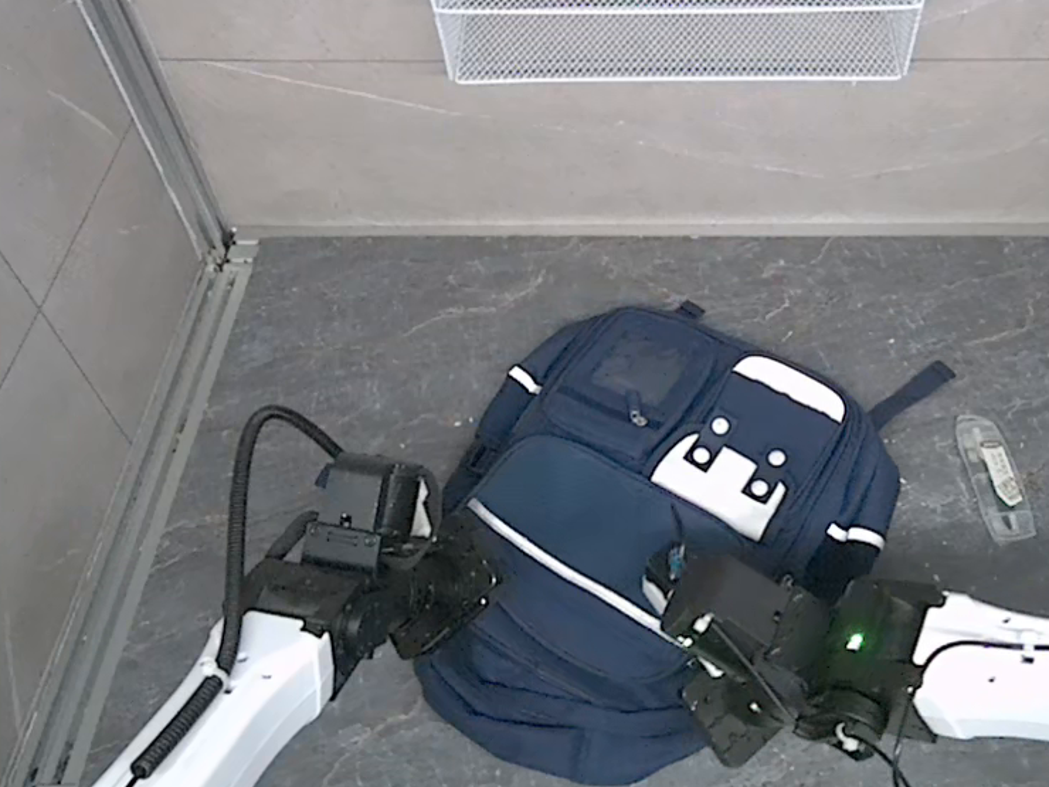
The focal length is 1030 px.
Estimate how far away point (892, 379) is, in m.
1.105
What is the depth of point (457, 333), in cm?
113.8
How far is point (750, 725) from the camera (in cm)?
70.7
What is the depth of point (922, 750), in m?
0.855
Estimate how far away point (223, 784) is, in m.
0.496
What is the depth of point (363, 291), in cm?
117.8
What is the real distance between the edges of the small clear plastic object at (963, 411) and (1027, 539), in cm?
14.2
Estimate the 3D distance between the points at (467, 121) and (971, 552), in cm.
69.8
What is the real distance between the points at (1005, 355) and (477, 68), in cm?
63.2
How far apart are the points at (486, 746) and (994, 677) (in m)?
0.458
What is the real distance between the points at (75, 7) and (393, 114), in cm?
31.4
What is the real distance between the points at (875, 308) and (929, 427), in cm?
16.4
